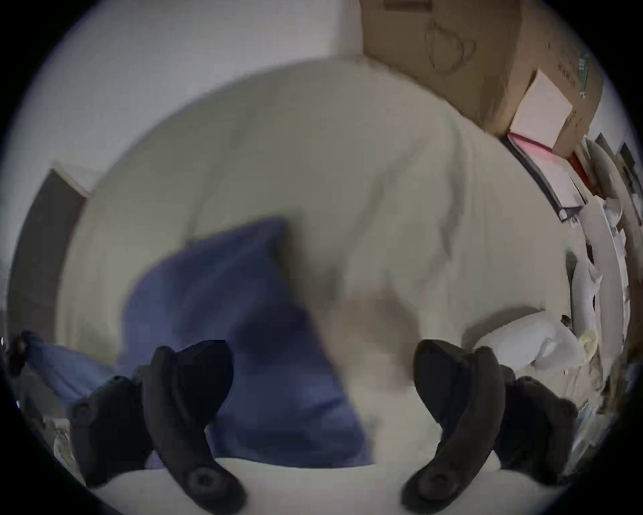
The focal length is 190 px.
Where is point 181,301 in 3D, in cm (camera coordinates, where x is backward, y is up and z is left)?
(-11.1, -3.2, 10.2)

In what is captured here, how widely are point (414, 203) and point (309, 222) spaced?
0.266ft

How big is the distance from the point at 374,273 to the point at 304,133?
0.167 m

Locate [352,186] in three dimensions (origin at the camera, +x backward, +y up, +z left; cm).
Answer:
(-14.2, 5.6, -2.4)

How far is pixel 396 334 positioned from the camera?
0.099 meters

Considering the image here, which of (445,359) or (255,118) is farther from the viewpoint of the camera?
(255,118)

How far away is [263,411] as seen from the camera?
3.36 inches

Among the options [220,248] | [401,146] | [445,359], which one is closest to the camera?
[445,359]

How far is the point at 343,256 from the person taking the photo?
12.0 cm

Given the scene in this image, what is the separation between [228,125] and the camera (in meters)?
0.220

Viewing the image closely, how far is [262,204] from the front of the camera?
0.474 feet

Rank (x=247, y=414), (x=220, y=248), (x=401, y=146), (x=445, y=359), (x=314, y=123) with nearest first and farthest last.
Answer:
(x=445, y=359) < (x=247, y=414) < (x=220, y=248) < (x=401, y=146) < (x=314, y=123)

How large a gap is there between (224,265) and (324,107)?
235 millimetres

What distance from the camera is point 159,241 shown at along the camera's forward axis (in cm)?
14.7

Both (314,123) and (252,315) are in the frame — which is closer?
(252,315)

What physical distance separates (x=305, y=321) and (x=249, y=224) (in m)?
0.082

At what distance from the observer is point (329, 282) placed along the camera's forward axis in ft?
0.377

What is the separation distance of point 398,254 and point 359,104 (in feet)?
0.734

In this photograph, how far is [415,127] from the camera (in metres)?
0.171

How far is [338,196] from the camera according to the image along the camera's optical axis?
0.139m

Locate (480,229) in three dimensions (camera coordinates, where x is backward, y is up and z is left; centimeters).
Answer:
(-11.6, 2.2, -12.7)

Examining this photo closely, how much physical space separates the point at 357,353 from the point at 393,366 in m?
0.022

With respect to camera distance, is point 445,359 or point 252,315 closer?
point 445,359
